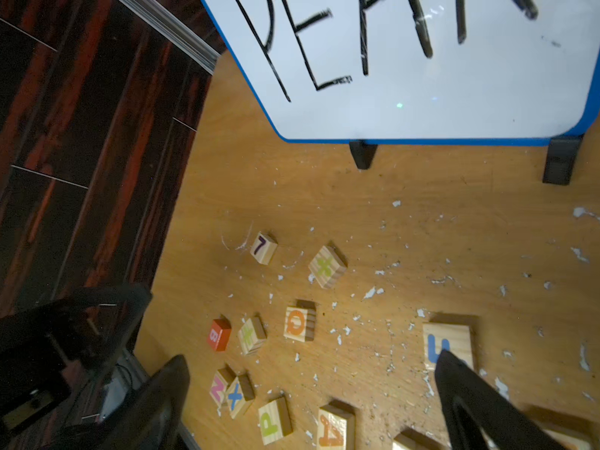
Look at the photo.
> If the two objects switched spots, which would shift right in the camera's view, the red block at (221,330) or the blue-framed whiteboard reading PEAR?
the red block
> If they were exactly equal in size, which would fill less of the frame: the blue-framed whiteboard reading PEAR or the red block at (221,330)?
the red block
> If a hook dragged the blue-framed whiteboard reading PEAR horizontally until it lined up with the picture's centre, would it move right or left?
left
